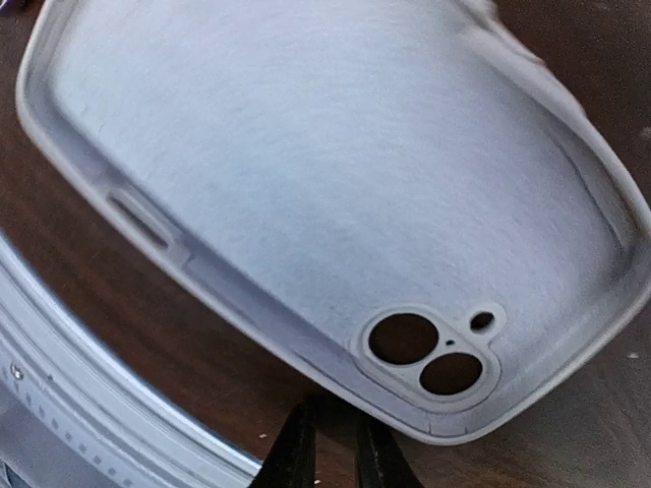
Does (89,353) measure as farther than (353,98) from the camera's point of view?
Yes

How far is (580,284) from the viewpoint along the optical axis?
0.066 meters

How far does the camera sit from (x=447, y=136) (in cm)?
6.0

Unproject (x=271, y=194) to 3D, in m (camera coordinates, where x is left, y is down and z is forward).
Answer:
(0.012, -0.010, 0.070)

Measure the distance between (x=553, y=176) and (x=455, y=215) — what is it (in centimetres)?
2.3

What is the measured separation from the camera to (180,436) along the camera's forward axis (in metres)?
0.110

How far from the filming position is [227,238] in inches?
2.95

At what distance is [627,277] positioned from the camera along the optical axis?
0.206 ft

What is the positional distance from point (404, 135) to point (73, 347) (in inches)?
5.32

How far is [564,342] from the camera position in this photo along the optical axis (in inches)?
2.83

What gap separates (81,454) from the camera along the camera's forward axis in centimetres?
14.6

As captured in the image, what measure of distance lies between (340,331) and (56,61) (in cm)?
10.5

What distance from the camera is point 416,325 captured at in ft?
0.249

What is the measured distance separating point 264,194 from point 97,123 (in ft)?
0.161

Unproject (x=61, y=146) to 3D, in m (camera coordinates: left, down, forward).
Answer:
(0.075, -0.026, 0.073)

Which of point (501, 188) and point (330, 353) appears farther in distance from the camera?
point (330, 353)

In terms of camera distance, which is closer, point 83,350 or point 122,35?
point 122,35

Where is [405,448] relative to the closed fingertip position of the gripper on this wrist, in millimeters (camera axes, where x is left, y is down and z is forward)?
(-22, 11, 2)

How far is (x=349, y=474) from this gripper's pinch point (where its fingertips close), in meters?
0.030

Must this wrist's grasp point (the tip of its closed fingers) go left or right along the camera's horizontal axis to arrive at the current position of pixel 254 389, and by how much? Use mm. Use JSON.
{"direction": "left", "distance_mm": 24}

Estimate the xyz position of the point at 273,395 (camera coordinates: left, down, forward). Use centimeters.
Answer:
(1.7, 4.4, 9.2)

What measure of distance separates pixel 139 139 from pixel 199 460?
0.401 feet

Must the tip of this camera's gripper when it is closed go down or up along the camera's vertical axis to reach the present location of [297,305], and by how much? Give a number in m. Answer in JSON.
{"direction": "up", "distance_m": 0.040}

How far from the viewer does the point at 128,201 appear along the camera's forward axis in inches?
2.98

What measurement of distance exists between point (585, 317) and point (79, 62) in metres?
0.143
